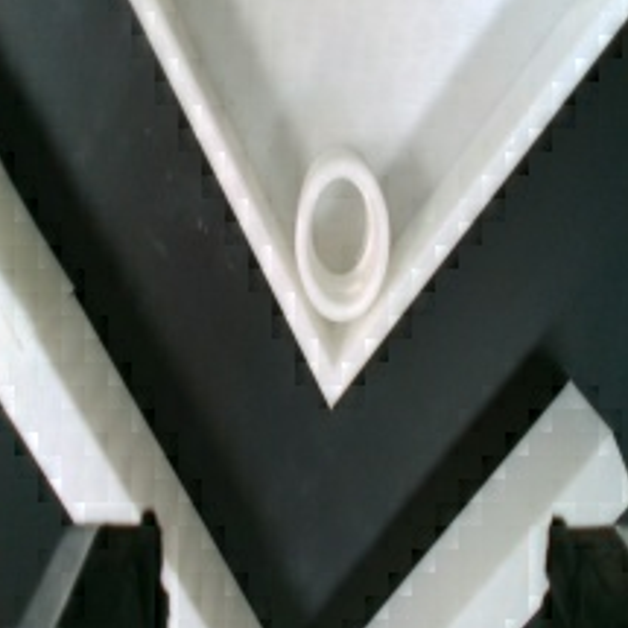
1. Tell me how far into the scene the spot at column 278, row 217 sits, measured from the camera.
Roughly 17.9 cm.
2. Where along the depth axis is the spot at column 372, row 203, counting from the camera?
The spot at column 372, row 203 sits about 15.4 cm away.
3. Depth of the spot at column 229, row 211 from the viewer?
Around 18.3 cm.
